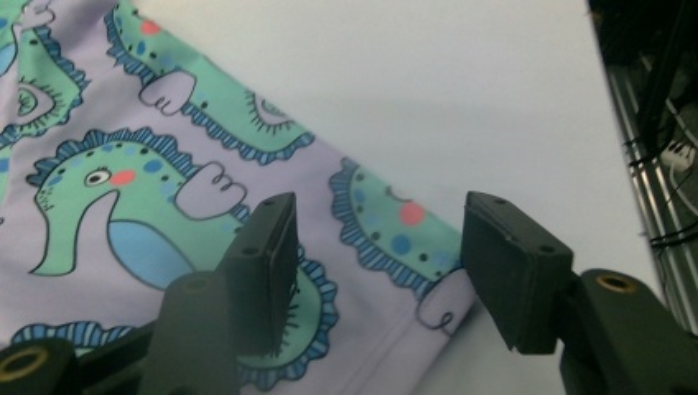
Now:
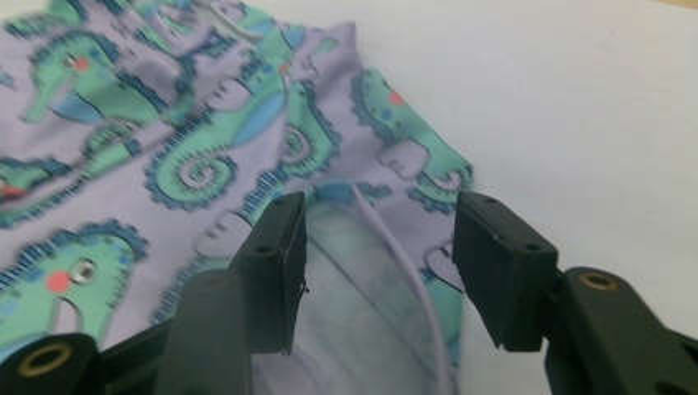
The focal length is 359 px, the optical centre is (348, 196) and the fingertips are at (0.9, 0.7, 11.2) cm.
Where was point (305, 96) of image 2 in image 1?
[39, 44]
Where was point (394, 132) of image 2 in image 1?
[151, 66]
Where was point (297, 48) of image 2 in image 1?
out of view
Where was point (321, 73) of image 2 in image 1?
[60, 15]
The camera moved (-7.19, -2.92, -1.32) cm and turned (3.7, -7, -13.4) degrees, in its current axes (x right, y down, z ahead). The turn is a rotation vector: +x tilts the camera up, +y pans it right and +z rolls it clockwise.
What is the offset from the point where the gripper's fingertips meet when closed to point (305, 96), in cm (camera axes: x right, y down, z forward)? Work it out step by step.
In image 1: (39, 44)
Lens distortion: small
Without the rotation = (39, 44) rotated by (-3.7, 7, 13.4) degrees = (150, 27)
Parallax in x = 150 − 305 = -155 px
Pixels from centre = 150 − 348 = -198 px
Depth = (focal length × move right − pixels from centre × move ahead) ÷ parallax = (359 × (-7.19) − (-198) × (-1.32)) ÷ (-155) = (-2581.21 − 261.36) ÷ (-155) = -2842.57 ÷ (-155) = 18.3 cm
Right of the camera = (x − centre x) × depth ÷ focal length = (305 − 348) × 18.3 ÷ 359 = -2.2 cm
Down from the camera = (y − centre y) × depth ÷ focal length = (96 − 196) × 18.3 ÷ 359 = -5.1 cm
From the fingertips = (right, down, depth) − fingertips = (-2.2, -5.1, 18.3) − (0.9, 0.7, 11.2) = (-3.1, -5.8, 7.1) cm
Is that point where the fingertips would close? no
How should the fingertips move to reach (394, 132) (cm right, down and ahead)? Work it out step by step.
In image 1: (151, 66)
Lens distortion: small
Without the rotation = (151, 66) rotated by (-3.7, 7, 13.4) degrees = (238, 64)
Parallax in x = 238 − 394 = -156 px
Pixels from centre = 238 − 348 = -110 px
Depth = (focal length × move right − pixels from centre × move ahead) ÷ parallax = (359 × (-7.19) − (-110) × (-1.32)) ÷ (-156) = (-2581.21 − 145.2) ÷ (-156) = -2726.41 ÷ (-156) = 17.5 cm
Right of the camera = (x − centre x) × depth ÷ focal length = (394 − 348) × 17.5 ÷ 359 = 2.2 cm
Down from the camera = (y − centre y) × depth ÷ focal length = (132 − 196) × 17.5 ÷ 359 = -3.1 cm
From the fingertips = (right, down, depth) − fingertips = (2.2, -3.1, 17.5) − (0.9, 0.7, 11.2) = (1.3, -3.8, 6.3) cm
Is that point where the fingertips would close? no
